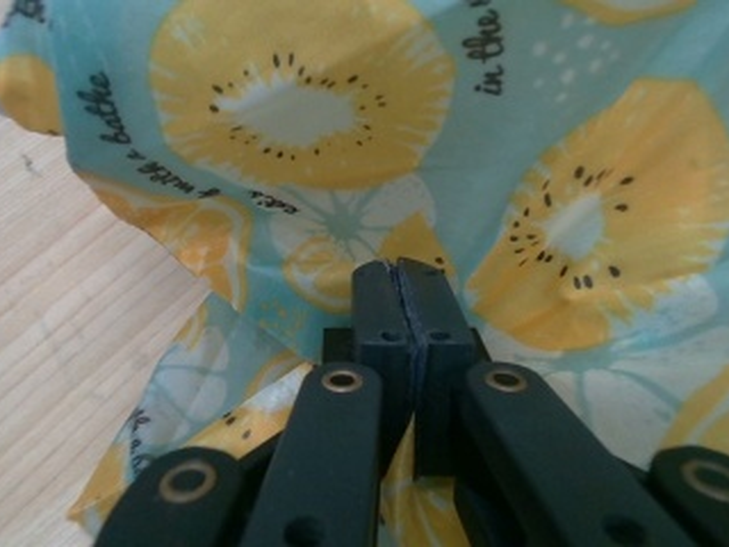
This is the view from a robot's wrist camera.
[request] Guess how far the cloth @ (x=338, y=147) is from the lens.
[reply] 114 mm
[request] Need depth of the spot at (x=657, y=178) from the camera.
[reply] 120 mm
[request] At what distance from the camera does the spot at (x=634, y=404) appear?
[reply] 99 mm
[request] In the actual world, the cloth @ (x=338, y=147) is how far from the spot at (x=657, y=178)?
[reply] 76 mm
